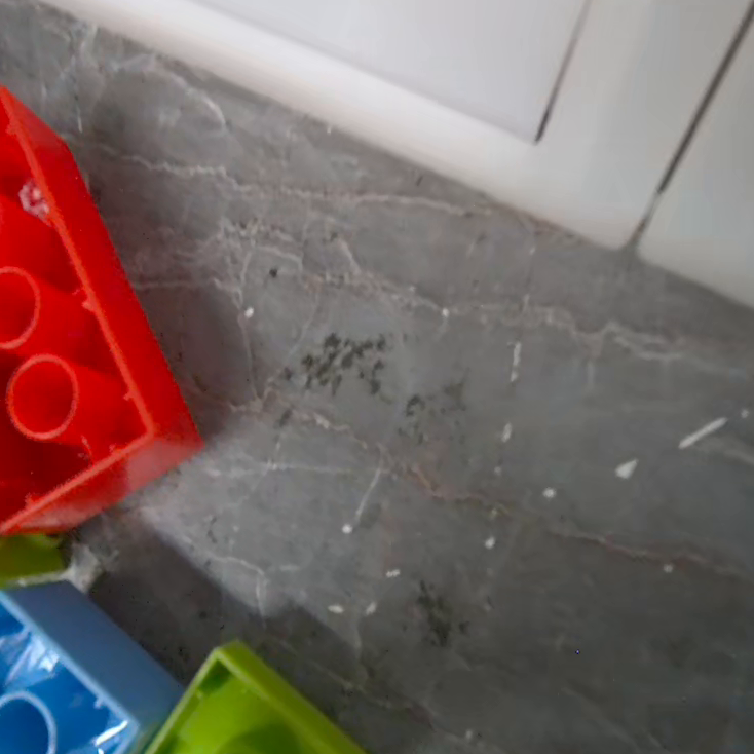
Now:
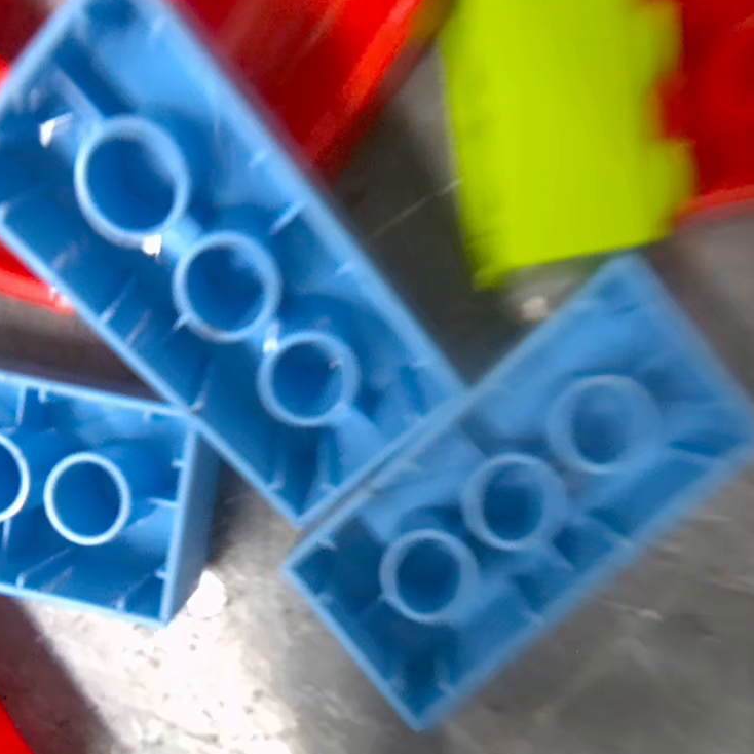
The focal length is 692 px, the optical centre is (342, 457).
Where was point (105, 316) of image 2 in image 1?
out of view
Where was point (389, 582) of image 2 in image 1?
out of view
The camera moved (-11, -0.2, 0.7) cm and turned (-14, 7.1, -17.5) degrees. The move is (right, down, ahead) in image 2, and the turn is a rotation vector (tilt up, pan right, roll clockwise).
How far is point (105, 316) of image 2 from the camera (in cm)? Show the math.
Same point in image 1: out of view, so can't triangulate
Depth ≈ 9.0 cm
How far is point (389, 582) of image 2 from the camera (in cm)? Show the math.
Same point in image 1: out of view, so can't triangulate
Depth ≈ 10.5 cm
